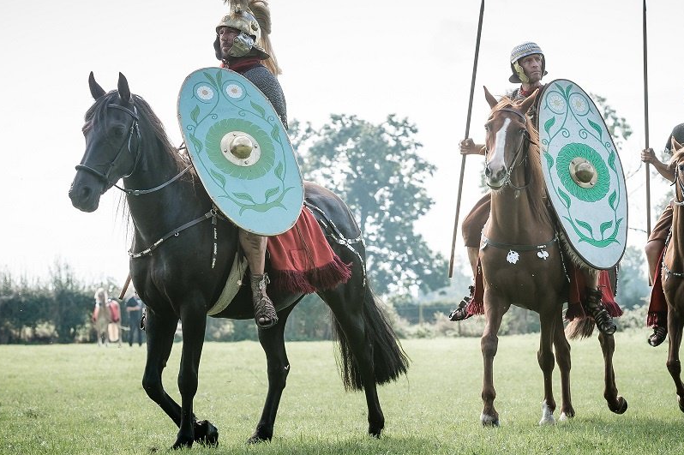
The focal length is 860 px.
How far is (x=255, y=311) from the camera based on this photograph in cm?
770

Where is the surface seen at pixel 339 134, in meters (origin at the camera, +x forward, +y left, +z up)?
(73.97, 0.17, 7.94)

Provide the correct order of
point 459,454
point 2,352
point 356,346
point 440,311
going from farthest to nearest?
1. point 440,311
2. point 2,352
3. point 356,346
4. point 459,454

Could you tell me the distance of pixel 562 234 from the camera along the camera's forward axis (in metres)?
9.03

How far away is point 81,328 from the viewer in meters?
34.2

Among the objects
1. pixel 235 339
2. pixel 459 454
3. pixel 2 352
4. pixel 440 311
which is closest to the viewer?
pixel 459 454

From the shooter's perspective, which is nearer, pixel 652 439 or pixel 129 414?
pixel 652 439

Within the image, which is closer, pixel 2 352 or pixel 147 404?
pixel 147 404

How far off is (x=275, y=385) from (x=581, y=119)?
14.4 ft

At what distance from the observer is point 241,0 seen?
8697 mm

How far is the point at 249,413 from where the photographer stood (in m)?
10.9

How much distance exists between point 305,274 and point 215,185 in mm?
1325

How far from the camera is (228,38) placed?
8398 millimetres

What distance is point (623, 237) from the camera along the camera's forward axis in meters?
9.19

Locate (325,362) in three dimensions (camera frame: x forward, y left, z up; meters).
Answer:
(19.64, 0.37, -3.04)

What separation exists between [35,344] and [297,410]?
23293 millimetres

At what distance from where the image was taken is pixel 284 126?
8364mm

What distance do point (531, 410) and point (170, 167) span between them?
5340 mm

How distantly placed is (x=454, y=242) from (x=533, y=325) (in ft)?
93.4

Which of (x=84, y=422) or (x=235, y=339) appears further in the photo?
(x=235, y=339)

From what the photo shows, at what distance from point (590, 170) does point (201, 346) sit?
14.8ft

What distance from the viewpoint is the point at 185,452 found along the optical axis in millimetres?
7054

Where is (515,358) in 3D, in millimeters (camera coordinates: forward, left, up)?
(19976, -4028, -3041)
